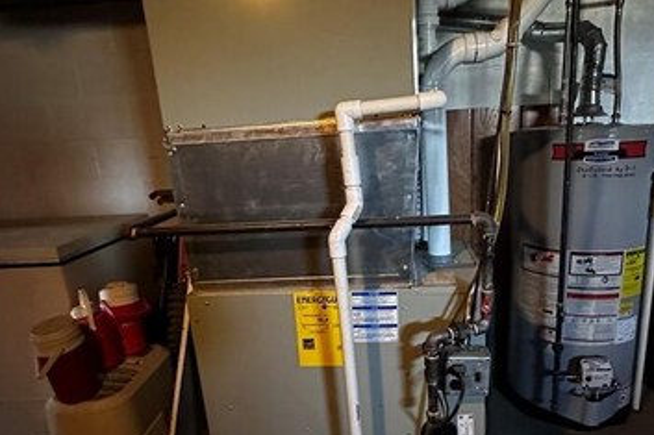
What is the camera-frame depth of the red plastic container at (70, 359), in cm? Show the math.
Edges: (57, 315), (76, 404)
Physical span across the line of sight ≈ 29.3 cm
Span in the image = √((76 − 57)² + (404 − 315)²) = 91 px
Focal length ≈ 450 px
Depth = focal length × physical span / span in the image = 450 × 29.3 / 91 = 144.9 cm
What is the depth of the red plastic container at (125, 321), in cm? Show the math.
Edges: (111, 281), (145, 352)
Physical span across the line of sight ≈ 29.4 cm
Span in the image = √((145 − 111)² + (352 − 281)²) = 79 px
Depth = focal length × physical span / span in the image = 450 × 29.4 / 79 = 167.5 cm
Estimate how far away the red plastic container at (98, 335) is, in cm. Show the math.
Edges: (75, 305), (112, 371)
Physical span across the line of sight ≈ 27.0 cm
Span in the image = √((112 − 75)² + (371 − 305)²) = 76 px
Depth = focal length × physical span / span in the image = 450 × 27.0 / 76 = 159.9 cm
